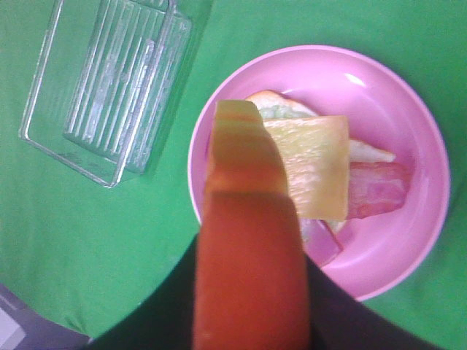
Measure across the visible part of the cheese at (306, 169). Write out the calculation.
True size ≈ 8.0 cm
Edge pixels: (306, 118), (306, 217)
Size in pixels = 217 − 118 = 99 px
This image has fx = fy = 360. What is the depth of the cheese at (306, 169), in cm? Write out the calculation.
Depth = focal length × true size ÷ size in pixels = 360 × 8.0 ÷ 99 = 29.1 cm
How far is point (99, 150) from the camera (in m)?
0.41
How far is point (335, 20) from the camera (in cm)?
31.3
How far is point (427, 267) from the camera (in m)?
0.29
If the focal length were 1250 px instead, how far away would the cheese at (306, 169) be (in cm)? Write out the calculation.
Depth = focal length × true size ÷ size in pixels = 1250 × 8.0 ÷ 99 = 101.0 cm
